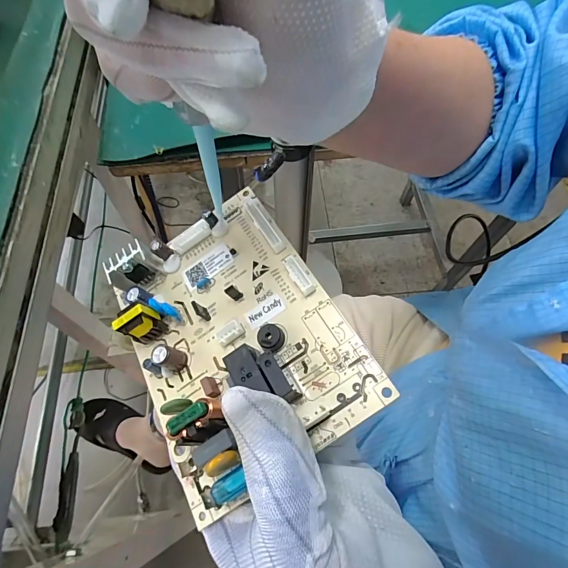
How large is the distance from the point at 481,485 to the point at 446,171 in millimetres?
200

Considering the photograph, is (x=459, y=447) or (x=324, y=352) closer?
(x=324, y=352)

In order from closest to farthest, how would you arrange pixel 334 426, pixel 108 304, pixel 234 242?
pixel 334 426 → pixel 234 242 → pixel 108 304

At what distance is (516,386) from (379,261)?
100.6 centimetres

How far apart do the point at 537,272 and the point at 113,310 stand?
1106mm

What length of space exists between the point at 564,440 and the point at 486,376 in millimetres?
47

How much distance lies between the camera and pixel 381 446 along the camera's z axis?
35.9cm

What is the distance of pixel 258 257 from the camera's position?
19.2 cm

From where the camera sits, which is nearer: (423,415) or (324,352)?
(324,352)

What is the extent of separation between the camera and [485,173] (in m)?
0.25

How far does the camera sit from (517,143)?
8.83 inches

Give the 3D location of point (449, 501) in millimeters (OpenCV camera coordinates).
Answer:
(100, 132, 219)

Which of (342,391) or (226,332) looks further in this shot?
(226,332)

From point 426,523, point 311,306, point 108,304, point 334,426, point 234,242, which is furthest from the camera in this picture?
point 108,304

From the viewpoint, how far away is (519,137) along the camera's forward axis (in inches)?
8.75

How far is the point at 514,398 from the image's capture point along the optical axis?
0.18m

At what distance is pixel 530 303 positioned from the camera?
20.4cm

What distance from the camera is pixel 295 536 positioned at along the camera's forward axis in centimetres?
12.0

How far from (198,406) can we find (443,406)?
25.7cm

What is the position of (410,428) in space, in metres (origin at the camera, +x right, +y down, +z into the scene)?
(0.120, 0.137, 0.343)

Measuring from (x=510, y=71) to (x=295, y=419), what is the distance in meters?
0.23

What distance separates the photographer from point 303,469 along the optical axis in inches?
5.02

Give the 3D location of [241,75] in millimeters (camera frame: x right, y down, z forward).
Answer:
(-13, -61, 107)
